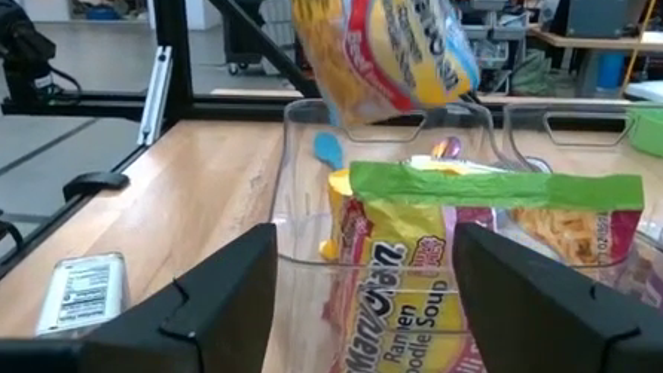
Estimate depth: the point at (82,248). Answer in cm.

39.3cm

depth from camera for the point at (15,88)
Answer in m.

0.700m

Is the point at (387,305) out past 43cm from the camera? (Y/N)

N

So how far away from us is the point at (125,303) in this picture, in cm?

27.9cm

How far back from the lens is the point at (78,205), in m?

0.459m

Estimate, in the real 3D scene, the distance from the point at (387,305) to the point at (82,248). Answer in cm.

29.7cm

